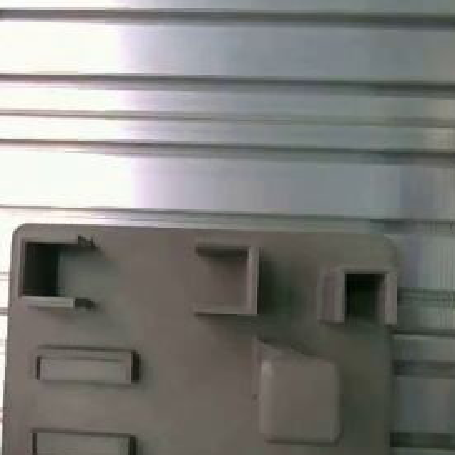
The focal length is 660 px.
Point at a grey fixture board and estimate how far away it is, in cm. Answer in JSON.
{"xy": [181, 359], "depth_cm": 36.9}
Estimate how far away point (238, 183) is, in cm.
37.8
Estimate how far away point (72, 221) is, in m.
0.386
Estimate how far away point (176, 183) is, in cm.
38.1
